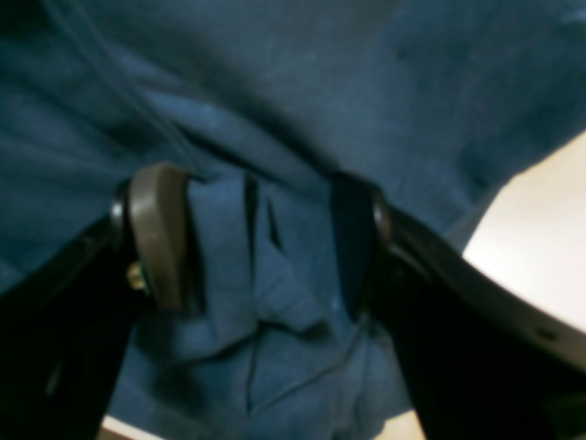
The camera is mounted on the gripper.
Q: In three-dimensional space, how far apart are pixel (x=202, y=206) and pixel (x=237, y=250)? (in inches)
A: Somewhere around 0.6 inches.
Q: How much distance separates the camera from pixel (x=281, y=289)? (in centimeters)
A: About 9.9 centimeters from the camera.
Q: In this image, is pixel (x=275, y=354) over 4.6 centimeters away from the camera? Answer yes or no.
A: Yes
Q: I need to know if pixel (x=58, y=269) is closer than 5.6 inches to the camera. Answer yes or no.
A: Yes
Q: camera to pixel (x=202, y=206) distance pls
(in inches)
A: About 3.6 inches.
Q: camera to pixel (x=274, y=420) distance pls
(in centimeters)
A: Maybe 10.5 centimeters.
